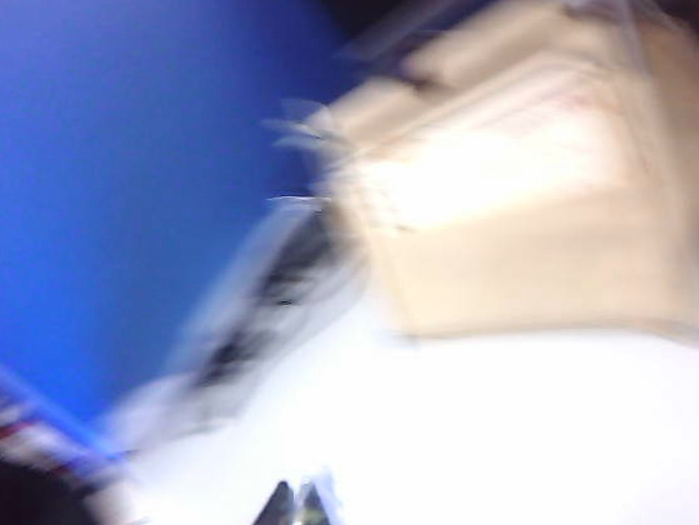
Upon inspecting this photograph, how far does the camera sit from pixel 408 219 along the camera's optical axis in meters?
0.318

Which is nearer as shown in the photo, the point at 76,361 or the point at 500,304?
the point at 500,304

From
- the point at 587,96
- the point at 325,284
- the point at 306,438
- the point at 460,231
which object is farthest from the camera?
the point at 325,284

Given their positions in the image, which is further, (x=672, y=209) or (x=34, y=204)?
(x=34, y=204)

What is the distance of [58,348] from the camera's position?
58.9cm

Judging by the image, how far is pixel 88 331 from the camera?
0.606 m

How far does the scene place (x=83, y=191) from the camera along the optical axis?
0.618 m

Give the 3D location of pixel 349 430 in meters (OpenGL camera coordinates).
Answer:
(0.000, -0.108, -0.364)

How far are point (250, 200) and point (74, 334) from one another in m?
0.255

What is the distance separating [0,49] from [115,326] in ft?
1.015

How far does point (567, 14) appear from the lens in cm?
22.6

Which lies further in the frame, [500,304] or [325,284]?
[325,284]

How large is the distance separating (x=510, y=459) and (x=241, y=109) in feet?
1.906

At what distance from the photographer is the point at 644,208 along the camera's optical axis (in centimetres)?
24.0

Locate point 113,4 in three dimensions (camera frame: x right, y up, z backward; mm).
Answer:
(-267, 292, -648)

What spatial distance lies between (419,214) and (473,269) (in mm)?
42

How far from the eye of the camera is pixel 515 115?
253 millimetres

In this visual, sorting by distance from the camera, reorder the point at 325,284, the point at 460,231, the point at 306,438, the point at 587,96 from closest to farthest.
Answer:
the point at 587,96 → the point at 460,231 → the point at 306,438 → the point at 325,284

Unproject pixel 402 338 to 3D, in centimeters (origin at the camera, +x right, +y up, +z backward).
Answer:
(3.7, -5.3, -39.9)

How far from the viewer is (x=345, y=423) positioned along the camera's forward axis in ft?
1.219

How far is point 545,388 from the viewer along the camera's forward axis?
28.0 cm

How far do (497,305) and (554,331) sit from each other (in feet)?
0.105

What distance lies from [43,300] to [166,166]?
19.9 centimetres
